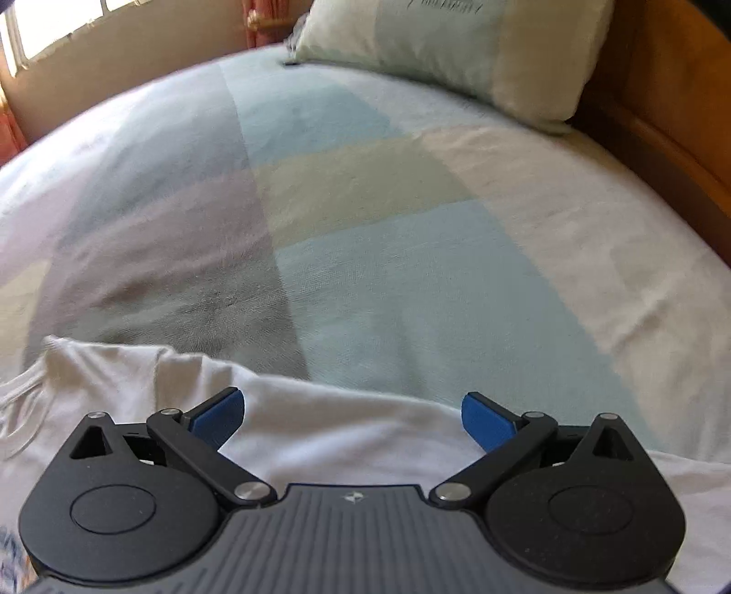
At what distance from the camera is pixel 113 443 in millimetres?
63

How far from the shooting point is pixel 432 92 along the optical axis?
421 mm

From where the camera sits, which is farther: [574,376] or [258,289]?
[258,289]

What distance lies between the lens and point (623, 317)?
0.183 m

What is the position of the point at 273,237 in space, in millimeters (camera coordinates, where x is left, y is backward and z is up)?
(58, -234, 55)

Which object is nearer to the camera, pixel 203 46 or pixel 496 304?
pixel 496 304

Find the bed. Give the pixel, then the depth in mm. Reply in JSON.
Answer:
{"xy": [411, 229], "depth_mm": 235}

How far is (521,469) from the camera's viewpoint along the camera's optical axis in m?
0.065

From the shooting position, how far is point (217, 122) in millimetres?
388

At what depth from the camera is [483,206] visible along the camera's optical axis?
0.251 metres

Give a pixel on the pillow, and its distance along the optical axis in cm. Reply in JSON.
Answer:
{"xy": [434, 50], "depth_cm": 37.3}

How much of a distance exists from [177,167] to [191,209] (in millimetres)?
104

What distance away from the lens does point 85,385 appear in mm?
161

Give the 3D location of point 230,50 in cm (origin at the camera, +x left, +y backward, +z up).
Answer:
(71.5, -142.4, 151.6)

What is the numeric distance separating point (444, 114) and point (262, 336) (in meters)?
0.361

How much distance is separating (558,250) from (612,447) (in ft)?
0.641

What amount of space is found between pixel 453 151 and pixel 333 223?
6.40 inches

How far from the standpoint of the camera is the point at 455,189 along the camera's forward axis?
265 millimetres

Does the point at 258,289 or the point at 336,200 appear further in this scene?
the point at 336,200
